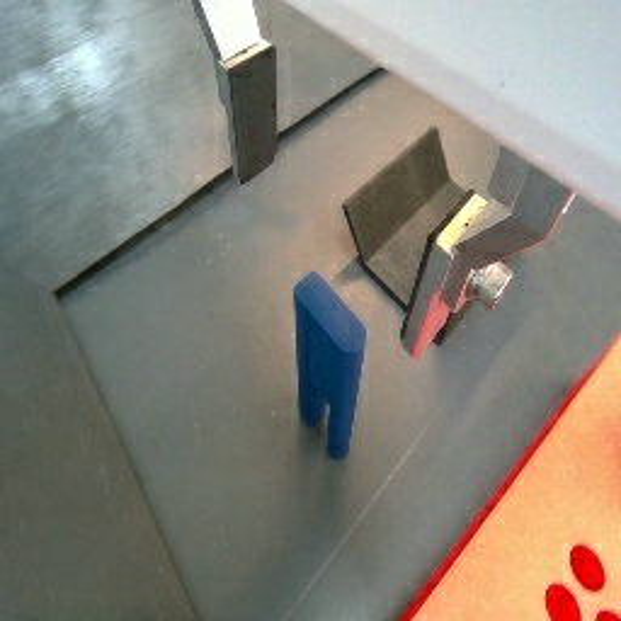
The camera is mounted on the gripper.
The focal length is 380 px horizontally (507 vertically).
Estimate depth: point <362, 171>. The camera is 37.6 centimeters from point <362, 171>.
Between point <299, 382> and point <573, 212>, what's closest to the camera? Going with point <299, 382>.
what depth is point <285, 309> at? Close to 30.2 centimeters.
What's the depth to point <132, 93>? Maybe 32.3 centimeters.
